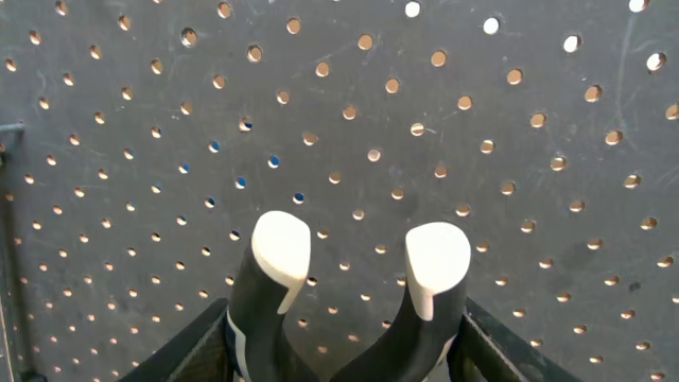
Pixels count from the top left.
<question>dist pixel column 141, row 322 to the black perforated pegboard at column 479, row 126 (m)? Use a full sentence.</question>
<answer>The straight-line distance between pixel column 141, row 322 and the black perforated pegboard at column 479, row 126 is 0.199m.</answer>
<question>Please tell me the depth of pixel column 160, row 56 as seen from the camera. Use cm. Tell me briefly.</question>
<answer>Pixel column 160, row 56 appears at a camera distance of 13.6cm.</answer>
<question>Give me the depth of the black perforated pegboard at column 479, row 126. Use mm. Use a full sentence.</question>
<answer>The black perforated pegboard at column 479, row 126 lies at roughly 126mm from the camera.</answer>
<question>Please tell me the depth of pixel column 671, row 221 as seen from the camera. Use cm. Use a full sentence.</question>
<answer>In camera coordinates, pixel column 671, row 221 has a depth of 12.7cm.</answer>
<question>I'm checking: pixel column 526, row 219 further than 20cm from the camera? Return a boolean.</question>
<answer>False</answer>
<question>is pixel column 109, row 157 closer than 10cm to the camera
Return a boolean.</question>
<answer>False</answer>
